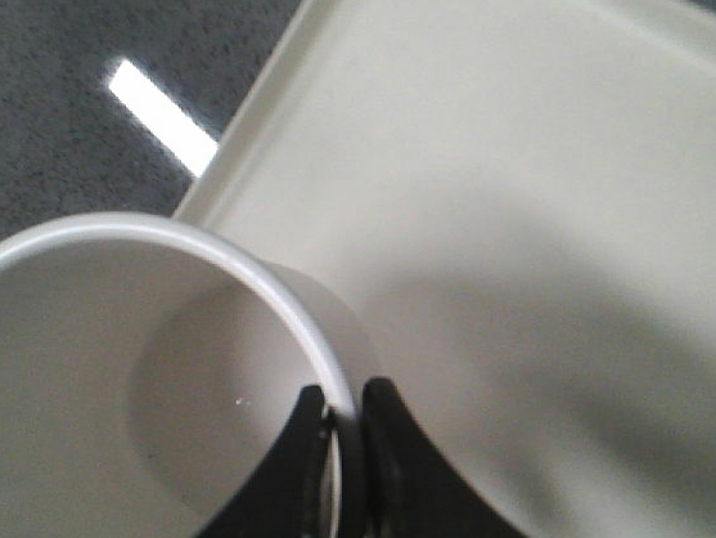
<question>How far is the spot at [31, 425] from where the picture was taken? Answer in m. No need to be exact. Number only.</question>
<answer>0.15</answer>
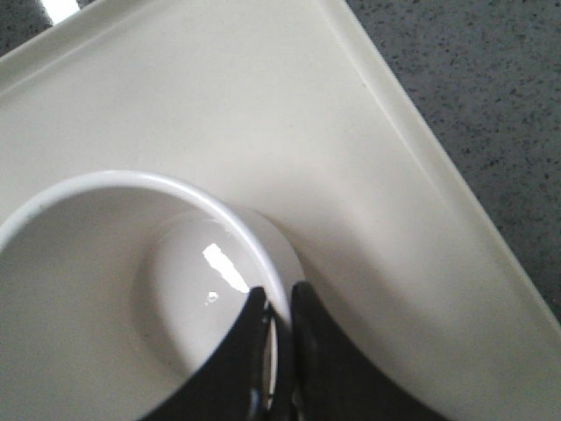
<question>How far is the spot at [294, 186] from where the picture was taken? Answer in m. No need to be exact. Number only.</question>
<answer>0.21</answer>
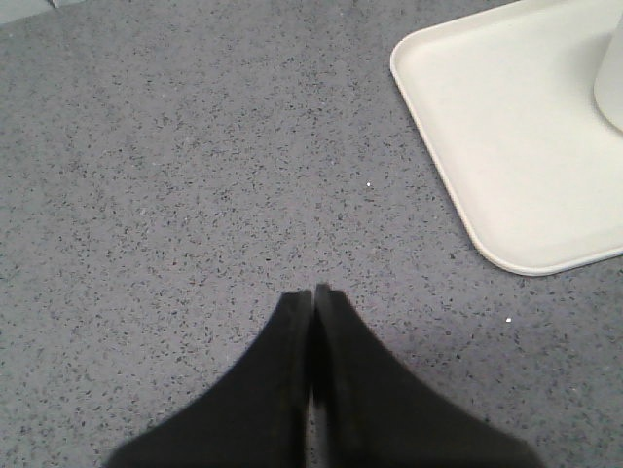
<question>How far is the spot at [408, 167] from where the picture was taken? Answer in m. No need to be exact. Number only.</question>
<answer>0.33</answer>
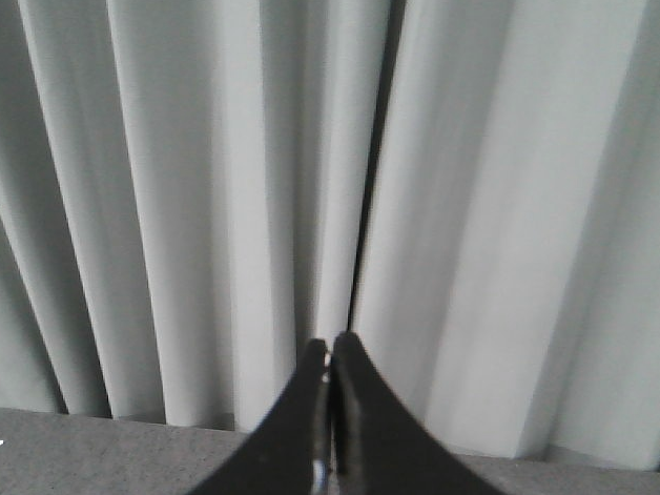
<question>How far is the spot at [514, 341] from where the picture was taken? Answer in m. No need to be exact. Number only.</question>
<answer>0.62</answer>
